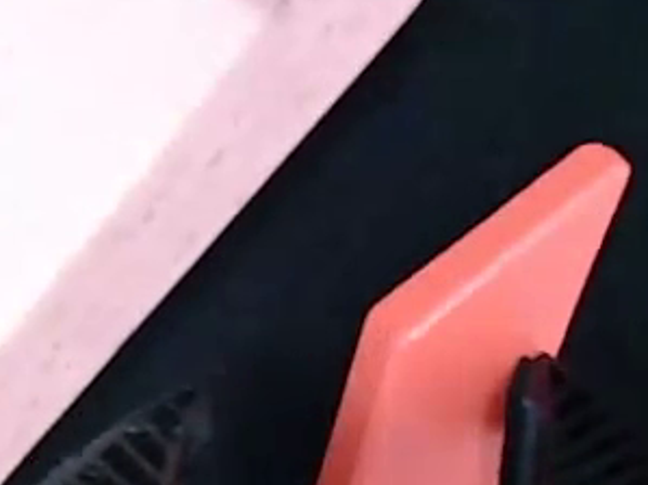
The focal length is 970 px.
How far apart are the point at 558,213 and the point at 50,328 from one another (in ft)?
0.203

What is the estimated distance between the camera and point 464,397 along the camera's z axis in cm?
12.1

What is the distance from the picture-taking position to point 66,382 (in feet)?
0.384

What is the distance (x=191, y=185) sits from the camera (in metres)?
0.114

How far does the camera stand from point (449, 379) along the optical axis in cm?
11.8

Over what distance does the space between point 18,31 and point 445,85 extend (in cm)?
4.8

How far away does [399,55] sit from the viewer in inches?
4.41

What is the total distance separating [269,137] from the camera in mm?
112

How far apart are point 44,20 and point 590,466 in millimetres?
76

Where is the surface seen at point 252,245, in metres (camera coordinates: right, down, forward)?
(-0.009, 0.000, 0.118)

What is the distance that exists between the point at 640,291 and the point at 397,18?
47 millimetres

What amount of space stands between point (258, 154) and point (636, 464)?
54 millimetres

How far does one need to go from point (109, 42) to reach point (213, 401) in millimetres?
46

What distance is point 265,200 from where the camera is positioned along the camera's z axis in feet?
0.383

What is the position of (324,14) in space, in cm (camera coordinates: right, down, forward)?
(0.0, -2.5, 10.7)

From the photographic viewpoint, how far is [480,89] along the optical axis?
11.3 centimetres

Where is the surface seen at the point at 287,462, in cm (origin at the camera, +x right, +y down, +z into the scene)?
(-0.5, 2.9, 12.9)

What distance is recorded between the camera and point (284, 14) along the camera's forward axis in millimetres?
108
